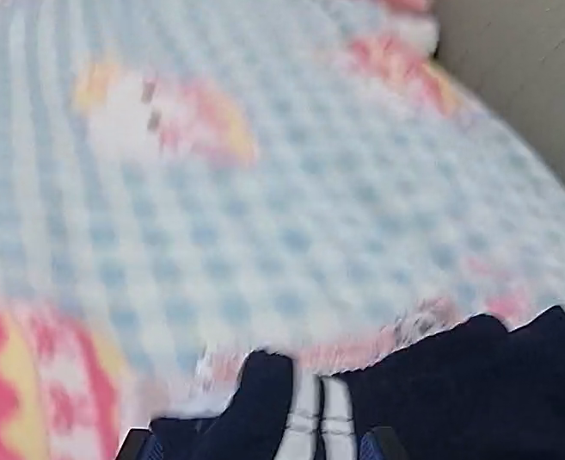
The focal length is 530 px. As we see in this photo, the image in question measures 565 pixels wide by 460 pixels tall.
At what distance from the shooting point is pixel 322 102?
45.1 cm

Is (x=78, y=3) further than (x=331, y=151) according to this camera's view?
Yes

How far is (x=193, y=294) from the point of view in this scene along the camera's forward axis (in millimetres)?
282

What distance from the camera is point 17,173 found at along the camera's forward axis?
0.302 metres

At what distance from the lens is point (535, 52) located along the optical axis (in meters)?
0.598

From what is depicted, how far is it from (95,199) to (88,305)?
0.271ft

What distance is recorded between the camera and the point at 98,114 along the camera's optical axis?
368mm

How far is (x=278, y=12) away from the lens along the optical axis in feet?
1.860

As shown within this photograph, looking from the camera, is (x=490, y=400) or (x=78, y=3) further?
(x=78, y=3)

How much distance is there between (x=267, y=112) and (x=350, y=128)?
70 millimetres

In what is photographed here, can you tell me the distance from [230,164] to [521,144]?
34.4cm

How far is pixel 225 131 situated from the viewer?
15.28 inches

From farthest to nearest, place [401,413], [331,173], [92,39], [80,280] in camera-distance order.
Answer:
1. [92,39]
2. [331,173]
3. [80,280]
4. [401,413]

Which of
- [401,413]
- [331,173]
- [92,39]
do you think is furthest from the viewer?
[92,39]

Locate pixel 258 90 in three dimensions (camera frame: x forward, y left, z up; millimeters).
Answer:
(438, 19, 118)

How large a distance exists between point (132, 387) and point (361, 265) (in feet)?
0.527

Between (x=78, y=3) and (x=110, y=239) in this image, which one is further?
(x=78, y=3)

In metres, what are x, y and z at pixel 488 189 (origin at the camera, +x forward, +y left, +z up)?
(0.439, -0.180, 0.040)

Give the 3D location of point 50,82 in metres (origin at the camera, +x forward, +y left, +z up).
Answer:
(0.379, 0.180, 0.121)

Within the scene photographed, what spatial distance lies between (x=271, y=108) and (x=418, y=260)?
0.173m

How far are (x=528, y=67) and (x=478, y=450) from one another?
579 millimetres

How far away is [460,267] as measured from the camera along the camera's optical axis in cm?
35.0

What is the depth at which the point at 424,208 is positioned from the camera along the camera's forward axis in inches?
15.21
